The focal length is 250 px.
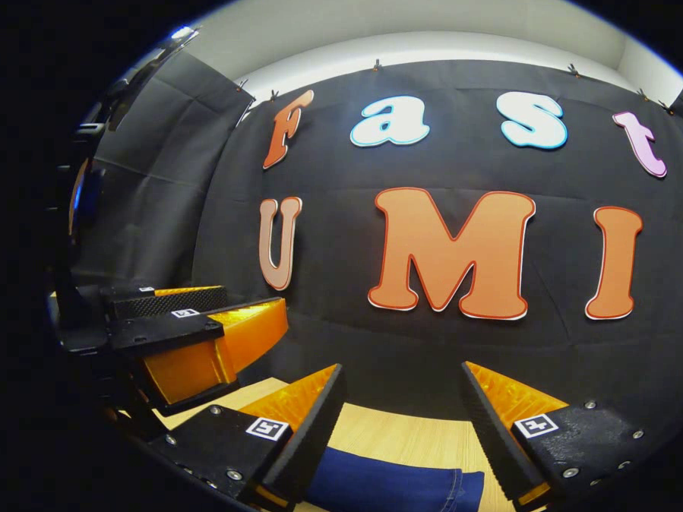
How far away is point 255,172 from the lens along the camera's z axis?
866mm

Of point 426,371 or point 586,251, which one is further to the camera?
point 426,371

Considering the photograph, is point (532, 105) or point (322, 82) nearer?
point (532, 105)

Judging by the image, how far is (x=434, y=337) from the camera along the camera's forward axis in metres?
0.506

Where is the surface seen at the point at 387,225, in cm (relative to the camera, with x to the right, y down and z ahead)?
(10.7, -8.0, 56.0)

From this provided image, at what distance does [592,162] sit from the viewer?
0.975ft

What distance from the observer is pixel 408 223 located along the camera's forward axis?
53.5 centimetres

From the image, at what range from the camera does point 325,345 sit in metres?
0.660

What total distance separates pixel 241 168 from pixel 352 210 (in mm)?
586

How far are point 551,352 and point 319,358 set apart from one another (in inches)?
24.92

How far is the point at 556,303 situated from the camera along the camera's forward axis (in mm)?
361

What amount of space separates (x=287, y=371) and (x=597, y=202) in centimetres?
106.0

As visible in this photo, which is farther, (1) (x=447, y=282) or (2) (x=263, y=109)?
(2) (x=263, y=109)

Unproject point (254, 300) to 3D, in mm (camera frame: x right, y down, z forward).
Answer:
(-313, 171, 808)

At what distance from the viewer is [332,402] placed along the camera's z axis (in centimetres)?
11.1

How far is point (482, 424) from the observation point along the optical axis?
2.75 inches

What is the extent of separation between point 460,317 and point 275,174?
0.768 metres
